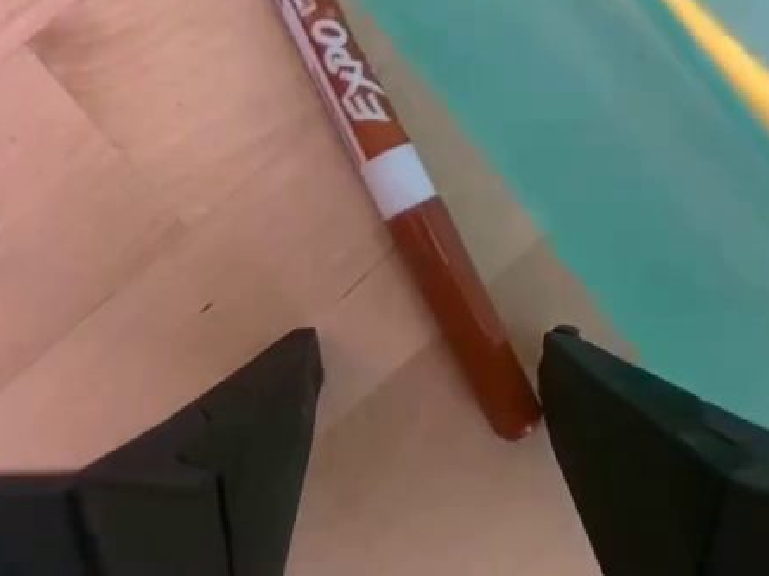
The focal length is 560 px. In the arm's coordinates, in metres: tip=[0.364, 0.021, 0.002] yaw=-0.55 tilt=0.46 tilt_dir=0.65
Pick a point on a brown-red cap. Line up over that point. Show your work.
Brown-red cap: at (408, 218)
Where the gripper would land: (416, 356)
Gap right in the picture ≈ -0.004 m
Gap up in the picture ≈ 0.026 m
Picture right, in the arm's axes = (cos(yaw), sin(yaw)) = (cos(-0.55), sin(-0.55)) = (0.853, -0.523)
Picture up, in the arm's axes = (-sin(yaw), cos(yaw)) = (0.523, 0.853)
Move = gap right · picture right + gap up · picture up = -0.004 · (0.853, -0.523) + 0.026 · (0.523, 0.853) = (0.010, 0.024) m
Target = tip + move = (0.364, 0.021) + (0.010, 0.024) = (0.374, 0.045) m
Length of the move = √(0.010² + 0.024²) = 0.026 m
Already lined up (within 0.02 m)? 0.026 ≥ 0.02, so no
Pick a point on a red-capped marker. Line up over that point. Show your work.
Red-capped marker: at (391, 179)
Where the gripper would land: (416, 356)
Gap right in the picture ≈ -0.007 m
Gap up in the picture ≈ 0.033 m
Picture right, in the arm's axes = (cos(yaw), sin(yaw)) = (cos(-0.55), sin(-0.55)) = (0.853, -0.523)
Picture up, in the arm's axes = (-sin(yaw), cos(yaw)) = (0.523, 0.853)
Move = gap right · picture right + gap up · picture up = -0.007 · (0.853, -0.523) + 0.033 · (0.523, 0.853) = (0.011, 0.032) m
Target = tip + move = (0.364, 0.021) + (0.011, 0.032) = (0.375, 0.053) m
Length of the move = √(0.011² + 0.032²) = 0.034 m
Already lined up (within 0.02 m)? 0.034 ≥ 0.02, so no
